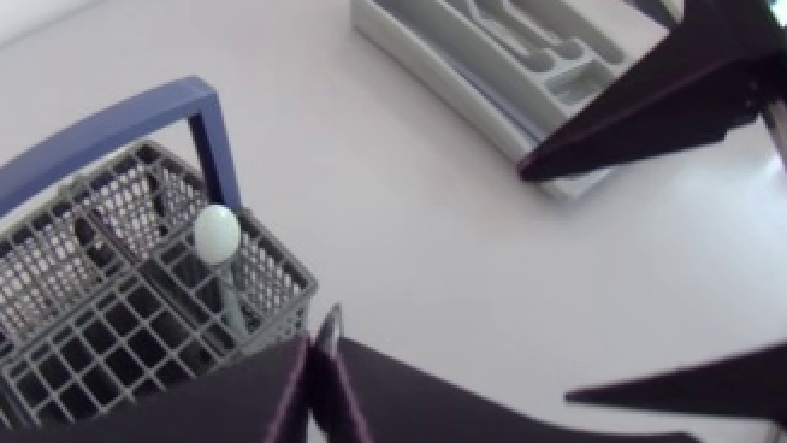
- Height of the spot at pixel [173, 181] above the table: 11.8 centimetres
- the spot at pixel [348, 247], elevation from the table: 0.0 centimetres
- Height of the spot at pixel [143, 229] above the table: 10.5 centimetres
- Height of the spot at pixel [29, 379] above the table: 11.7 centimetres
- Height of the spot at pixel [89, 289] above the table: 11.3 centimetres
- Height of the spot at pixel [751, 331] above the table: 0.0 centimetres
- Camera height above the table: 35.4 centimetres
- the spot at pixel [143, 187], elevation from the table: 11.5 centimetres
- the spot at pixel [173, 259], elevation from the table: 11.5 centimetres
